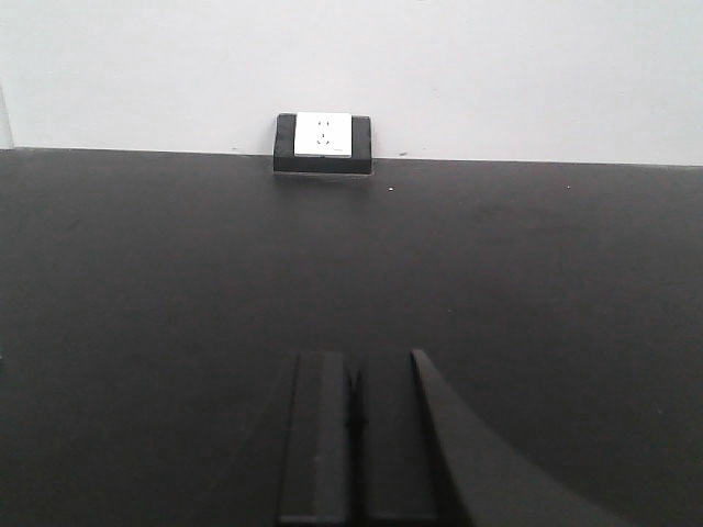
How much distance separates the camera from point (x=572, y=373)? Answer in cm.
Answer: Estimated at 40.2 cm.
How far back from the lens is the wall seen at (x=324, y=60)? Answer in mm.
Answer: The camera is 824 mm from the wall seen at (x=324, y=60).
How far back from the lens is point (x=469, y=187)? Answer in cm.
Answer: 76.9 cm from the camera.
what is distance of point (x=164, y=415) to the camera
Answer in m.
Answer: Somewhere near 0.355 m.
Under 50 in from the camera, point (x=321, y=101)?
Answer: Yep.
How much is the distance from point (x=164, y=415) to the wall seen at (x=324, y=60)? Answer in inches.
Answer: About 24.3 in, straight-line.
